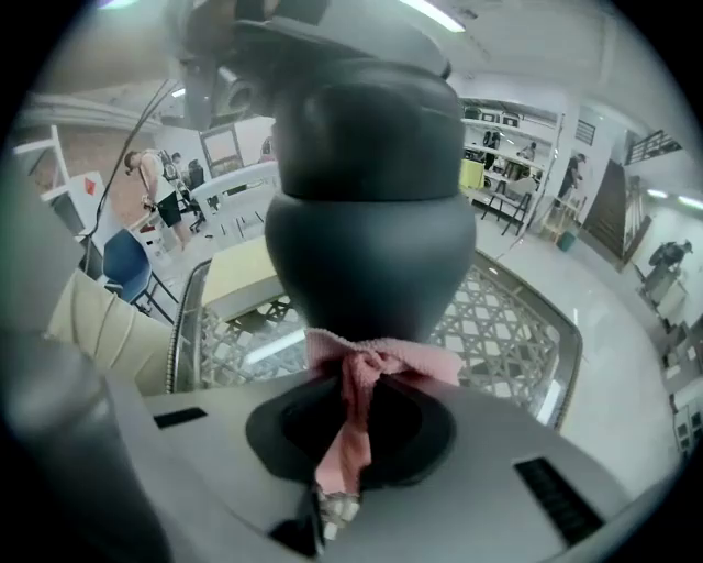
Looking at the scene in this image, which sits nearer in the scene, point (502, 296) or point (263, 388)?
point (263, 388)

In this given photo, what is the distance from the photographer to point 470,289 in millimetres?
266

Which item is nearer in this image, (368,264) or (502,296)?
(368,264)

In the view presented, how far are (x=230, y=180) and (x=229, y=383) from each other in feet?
3.529

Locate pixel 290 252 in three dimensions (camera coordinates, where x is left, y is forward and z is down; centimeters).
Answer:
(3.6, 8.8, -1.7)

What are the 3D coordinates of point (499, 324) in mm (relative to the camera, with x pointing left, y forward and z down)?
(-226, 209, 66)

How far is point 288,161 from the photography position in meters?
0.085

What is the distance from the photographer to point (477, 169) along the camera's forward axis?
5.552 ft

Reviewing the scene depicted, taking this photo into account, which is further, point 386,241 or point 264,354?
point 264,354

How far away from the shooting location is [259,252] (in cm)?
27.2

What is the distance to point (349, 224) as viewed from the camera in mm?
82

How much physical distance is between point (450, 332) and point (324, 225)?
0.724 ft

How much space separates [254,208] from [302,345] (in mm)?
1138

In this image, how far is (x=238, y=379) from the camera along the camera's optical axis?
6.74 inches

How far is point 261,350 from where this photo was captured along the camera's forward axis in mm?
202

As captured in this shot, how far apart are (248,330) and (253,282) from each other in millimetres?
76

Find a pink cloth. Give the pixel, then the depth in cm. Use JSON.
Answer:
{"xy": [357, 374], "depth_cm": 7.7}

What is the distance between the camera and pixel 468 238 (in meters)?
0.087

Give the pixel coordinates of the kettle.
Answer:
[368,198]
